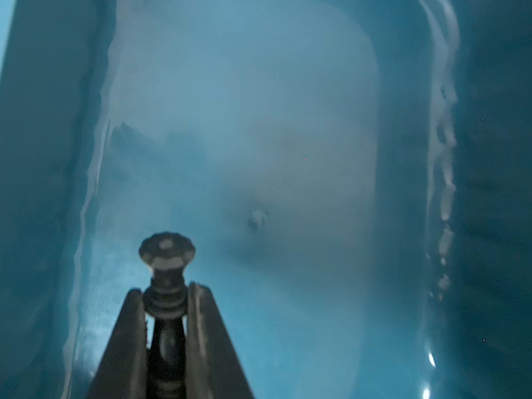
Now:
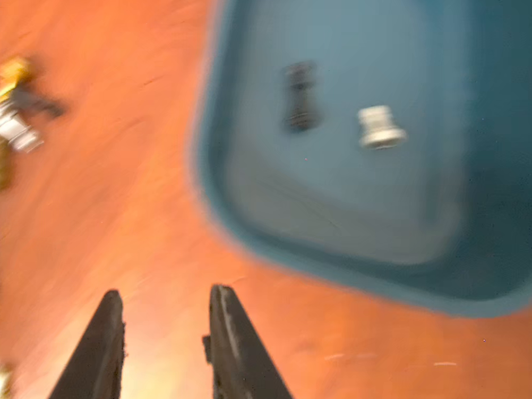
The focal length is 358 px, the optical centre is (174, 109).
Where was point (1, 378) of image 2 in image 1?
out of view
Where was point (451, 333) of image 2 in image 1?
out of view
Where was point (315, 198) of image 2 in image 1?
out of view
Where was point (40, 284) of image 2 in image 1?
out of view
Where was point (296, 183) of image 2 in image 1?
hidden
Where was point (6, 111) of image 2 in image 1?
out of view
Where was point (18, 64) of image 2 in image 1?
out of view
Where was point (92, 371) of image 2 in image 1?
on the gripper
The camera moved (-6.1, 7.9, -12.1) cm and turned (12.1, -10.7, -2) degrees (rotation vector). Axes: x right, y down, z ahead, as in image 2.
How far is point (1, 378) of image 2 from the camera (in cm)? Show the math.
In image 1: out of view, so can't triangulate
Depth by eye: about 23.1 cm
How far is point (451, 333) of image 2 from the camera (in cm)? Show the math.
In image 1: out of view, so can't triangulate
Depth by eye: about 19.4 cm
